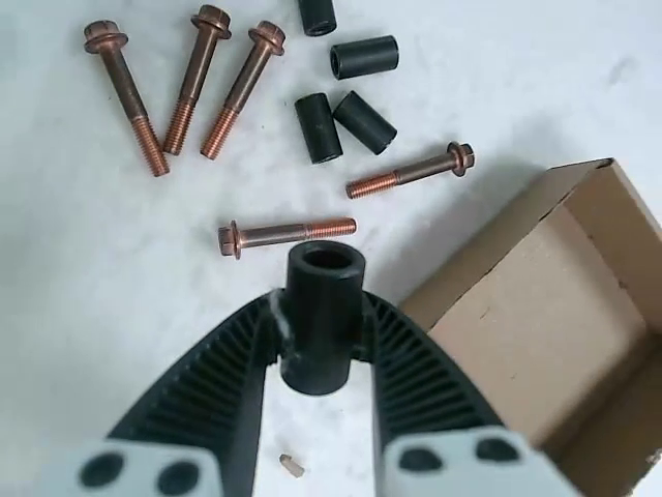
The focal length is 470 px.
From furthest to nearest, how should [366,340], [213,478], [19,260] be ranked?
[19,260] → [366,340] → [213,478]

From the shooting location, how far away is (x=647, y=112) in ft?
0.991

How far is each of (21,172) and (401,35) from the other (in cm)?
21.1

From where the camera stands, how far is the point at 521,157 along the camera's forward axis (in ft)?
0.931

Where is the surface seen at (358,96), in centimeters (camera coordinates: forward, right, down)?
(24.4, 1.0, -7.9)

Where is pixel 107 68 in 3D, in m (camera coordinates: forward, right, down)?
(0.224, -0.111, -0.086)

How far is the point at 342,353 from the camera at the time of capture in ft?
0.403

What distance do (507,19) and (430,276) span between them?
0.159 metres

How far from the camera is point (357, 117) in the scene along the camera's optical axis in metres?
0.243

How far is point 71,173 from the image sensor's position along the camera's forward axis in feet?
0.768

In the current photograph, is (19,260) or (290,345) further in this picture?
(19,260)

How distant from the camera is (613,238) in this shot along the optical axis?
0.911 ft

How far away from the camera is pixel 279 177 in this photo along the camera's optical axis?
0.832 ft

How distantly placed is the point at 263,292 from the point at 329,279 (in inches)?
5.88

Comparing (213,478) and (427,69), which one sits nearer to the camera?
(213,478)

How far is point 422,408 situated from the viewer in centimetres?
9.1

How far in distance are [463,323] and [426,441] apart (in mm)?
206

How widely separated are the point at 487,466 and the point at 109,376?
0.222 m

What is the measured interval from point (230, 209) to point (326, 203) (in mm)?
52

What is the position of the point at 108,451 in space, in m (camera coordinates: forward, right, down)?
(0.077, -0.038, 0.033)

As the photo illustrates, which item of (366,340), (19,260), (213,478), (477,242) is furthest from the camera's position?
(477,242)

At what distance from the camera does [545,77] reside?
11.24 inches

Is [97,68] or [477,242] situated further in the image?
[477,242]
